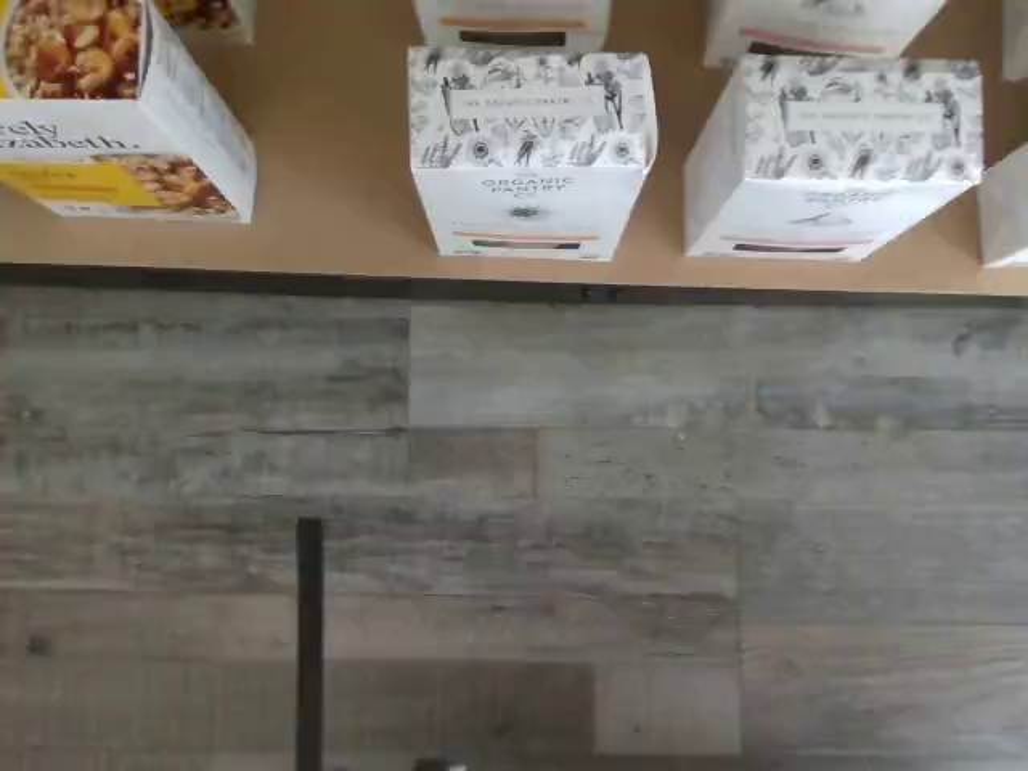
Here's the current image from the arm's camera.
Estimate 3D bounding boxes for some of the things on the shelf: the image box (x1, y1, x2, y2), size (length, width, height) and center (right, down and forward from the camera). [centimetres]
white patterned box: [408, 48, 659, 260]; [12.4, 6.5, 19.2]; [0.9, -12.4, 57.8] cm
white patterned box: [686, 55, 983, 260]; [12.5, 6.6, 18.9]; [17.3, -12.2, 58.1] cm

